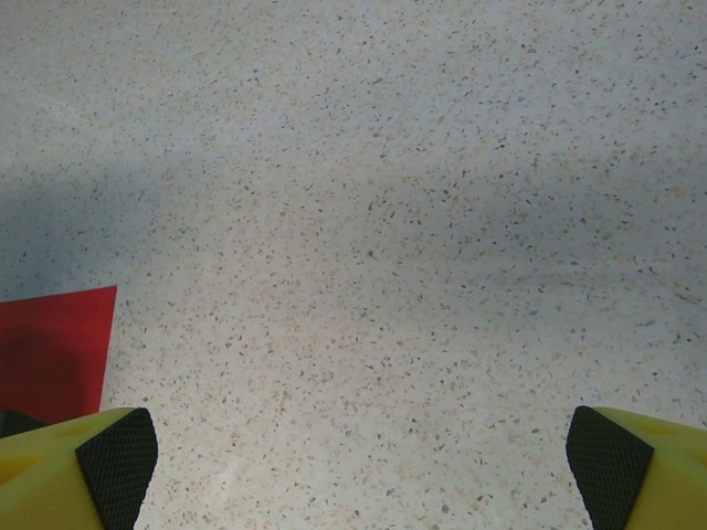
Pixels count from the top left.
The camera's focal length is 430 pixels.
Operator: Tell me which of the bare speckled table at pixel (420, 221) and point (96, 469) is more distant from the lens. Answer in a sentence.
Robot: Seen from the camera, of the bare speckled table at pixel (420, 221) and point (96, 469) the further one is the bare speckled table at pixel (420, 221).
